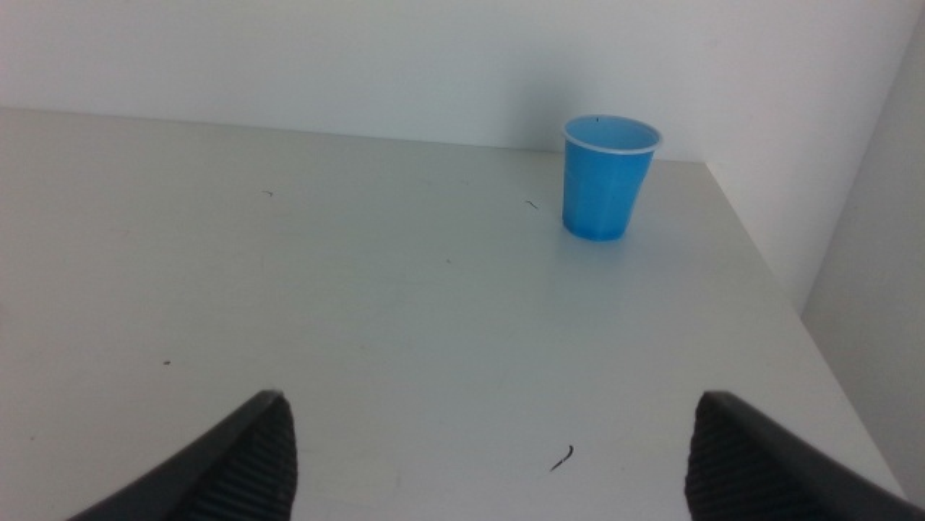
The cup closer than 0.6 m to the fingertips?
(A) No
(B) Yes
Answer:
B
